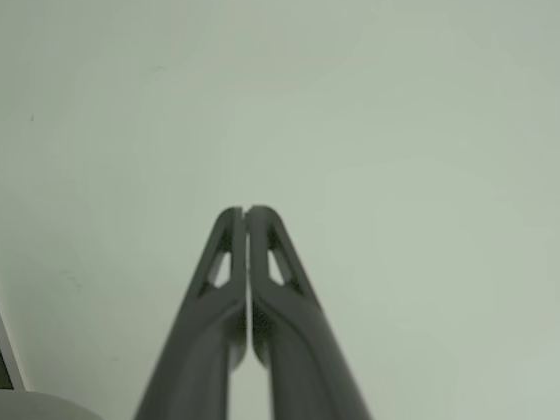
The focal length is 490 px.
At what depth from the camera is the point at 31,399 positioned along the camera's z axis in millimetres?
679

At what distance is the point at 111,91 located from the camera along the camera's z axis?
62.8 cm

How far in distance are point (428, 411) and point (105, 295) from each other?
662mm

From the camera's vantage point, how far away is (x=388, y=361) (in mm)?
919

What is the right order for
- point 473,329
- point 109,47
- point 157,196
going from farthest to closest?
1. point 473,329
2. point 157,196
3. point 109,47

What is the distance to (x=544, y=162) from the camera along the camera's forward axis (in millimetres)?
711

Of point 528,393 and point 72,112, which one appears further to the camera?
point 528,393

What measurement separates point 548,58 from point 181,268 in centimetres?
59.9

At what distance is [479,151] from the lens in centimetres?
69.9

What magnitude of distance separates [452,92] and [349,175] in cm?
17.5

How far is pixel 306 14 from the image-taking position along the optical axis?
0.591m

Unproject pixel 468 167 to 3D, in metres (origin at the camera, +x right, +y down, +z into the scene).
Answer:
(0.267, -0.061, 0.712)

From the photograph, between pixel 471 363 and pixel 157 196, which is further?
pixel 471 363

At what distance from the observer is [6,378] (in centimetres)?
89.4

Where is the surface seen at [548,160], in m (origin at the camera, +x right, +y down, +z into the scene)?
(0.376, -0.070, 0.709)

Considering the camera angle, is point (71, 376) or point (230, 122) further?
point (71, 376)

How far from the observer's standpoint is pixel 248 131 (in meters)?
0.670

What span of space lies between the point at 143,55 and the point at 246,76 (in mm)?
136

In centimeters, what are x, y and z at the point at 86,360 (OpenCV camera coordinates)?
(-36.3, 28.4, 89.8)

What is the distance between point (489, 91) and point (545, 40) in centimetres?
8.7

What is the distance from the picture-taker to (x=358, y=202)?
0.739 m

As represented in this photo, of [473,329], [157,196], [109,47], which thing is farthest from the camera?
[473,329]

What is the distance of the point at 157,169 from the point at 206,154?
0.250 ft
